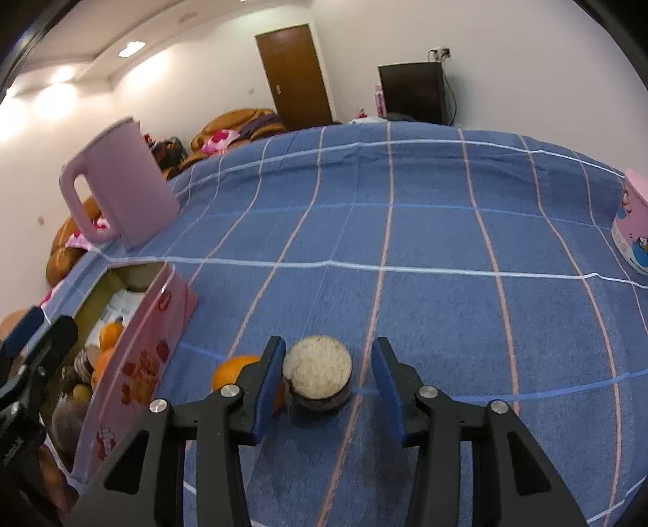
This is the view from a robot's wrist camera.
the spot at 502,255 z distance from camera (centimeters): 16.2
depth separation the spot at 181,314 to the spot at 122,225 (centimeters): 12.7
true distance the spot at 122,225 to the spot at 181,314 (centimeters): 28.2
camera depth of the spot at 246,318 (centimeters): 17.4
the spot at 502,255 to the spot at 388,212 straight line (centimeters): 11.5
